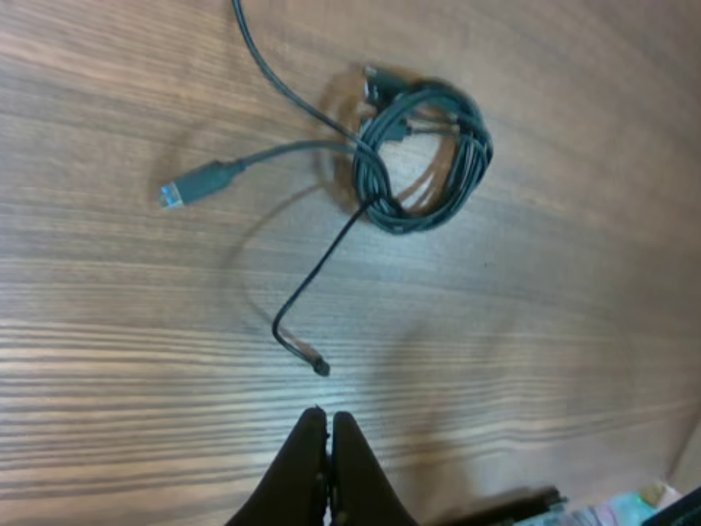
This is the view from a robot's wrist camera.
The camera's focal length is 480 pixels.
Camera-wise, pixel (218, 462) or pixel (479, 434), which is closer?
pixel (218, 462)
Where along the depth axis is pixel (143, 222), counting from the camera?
24.6 centimeters
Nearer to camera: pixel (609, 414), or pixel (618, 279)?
pixel (618, 279)
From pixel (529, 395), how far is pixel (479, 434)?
7.2 centimeters
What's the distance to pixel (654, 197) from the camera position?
50.3 centimeters
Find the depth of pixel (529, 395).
51.0 centimeters
